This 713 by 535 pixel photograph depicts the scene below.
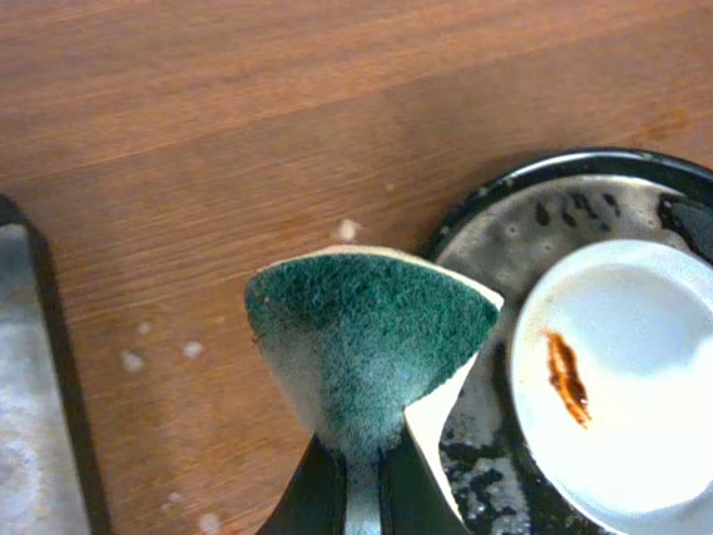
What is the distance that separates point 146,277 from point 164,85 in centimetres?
14.1

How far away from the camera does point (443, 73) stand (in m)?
0.370

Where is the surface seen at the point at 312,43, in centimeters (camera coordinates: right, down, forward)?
(-3.3, -17.0, 36.6)

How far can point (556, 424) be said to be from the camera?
0.991 ft

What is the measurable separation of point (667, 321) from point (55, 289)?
1.327 feet

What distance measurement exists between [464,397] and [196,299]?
180 mm

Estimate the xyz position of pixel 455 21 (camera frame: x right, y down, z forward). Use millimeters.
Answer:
(80, -198, 384)

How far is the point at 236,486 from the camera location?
28.1 centimetres

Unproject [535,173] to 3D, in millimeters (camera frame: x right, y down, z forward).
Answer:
(125, -66, 334)

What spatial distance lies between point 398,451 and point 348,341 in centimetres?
2.0

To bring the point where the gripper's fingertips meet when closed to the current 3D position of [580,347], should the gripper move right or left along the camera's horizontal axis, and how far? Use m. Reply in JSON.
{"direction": "right", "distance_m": 0.149}

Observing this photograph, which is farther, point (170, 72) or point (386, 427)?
point (170, 72)

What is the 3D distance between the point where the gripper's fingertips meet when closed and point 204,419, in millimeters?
222

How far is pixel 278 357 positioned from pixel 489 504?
0.822ft

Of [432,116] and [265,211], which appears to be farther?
[432,116]

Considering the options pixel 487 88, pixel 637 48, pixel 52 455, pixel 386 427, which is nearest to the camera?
pixel 386 427

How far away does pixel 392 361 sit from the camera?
85 mm

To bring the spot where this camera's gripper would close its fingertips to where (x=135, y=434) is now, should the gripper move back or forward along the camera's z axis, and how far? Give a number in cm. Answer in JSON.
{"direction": "forward", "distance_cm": 18.8}

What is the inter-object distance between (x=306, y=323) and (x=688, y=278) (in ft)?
1.158

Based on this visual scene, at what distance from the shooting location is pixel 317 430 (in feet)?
0.274

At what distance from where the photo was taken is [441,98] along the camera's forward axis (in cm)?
36.4

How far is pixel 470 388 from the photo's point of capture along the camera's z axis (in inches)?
11.97

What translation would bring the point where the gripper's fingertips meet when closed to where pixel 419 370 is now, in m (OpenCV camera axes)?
(0.010, -0.016, -0.009)

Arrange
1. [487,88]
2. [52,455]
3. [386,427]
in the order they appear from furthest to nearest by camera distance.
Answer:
[487,88] > [52,455] > [386,427]

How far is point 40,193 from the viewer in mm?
316

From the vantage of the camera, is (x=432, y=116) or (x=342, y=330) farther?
(x=432, y=116)

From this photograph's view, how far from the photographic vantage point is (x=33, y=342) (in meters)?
0.285
